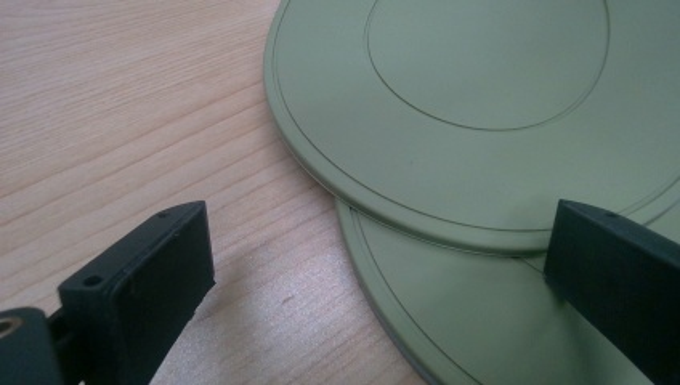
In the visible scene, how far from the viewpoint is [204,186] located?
0.123 meters

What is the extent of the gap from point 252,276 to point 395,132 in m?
0.063

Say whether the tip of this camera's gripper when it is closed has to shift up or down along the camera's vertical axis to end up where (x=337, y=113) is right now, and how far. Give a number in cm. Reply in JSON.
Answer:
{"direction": "up", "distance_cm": 3.2}

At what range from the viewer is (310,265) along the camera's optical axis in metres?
0.111

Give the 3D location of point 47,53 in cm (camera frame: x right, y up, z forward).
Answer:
(-12.9, 6.1, 15.2)

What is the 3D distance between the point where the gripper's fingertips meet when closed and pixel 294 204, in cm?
2.7

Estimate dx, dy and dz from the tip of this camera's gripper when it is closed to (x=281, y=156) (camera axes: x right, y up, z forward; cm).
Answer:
(-3.1, 2.1, 1.6)

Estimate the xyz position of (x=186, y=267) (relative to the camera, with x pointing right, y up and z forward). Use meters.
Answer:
(-0.034, -0.016, 0.076)

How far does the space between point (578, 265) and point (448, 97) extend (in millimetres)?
61

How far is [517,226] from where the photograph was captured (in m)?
0.090

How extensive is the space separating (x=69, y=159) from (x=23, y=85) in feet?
0.157

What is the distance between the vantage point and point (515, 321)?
0.082m

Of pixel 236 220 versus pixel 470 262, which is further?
pixel 236 220

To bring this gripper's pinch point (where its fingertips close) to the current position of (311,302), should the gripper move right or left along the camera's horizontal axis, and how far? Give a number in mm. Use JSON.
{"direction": "left", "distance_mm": 18}

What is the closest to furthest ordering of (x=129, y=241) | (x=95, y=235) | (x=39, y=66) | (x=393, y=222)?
(x=129, y=241)
(x=393, y=222)
(x=95, y=235)
(x=39, y=66)

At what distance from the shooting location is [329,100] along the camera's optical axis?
0.361ft

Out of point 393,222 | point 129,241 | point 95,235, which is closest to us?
point 129,241

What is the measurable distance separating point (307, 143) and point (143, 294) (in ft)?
0.190

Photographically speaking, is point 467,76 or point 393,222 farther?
point 467,76

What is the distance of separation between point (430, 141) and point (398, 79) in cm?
2.7

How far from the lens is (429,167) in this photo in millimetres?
98

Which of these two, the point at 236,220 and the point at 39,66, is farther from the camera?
the point at 39,66

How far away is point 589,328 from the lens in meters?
0.081

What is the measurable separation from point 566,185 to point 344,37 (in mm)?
88

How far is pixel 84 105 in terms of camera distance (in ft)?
0.457

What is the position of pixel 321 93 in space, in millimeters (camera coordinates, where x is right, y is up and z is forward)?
(-6, 32, 112)

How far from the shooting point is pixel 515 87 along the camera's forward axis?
11.4 centimetres
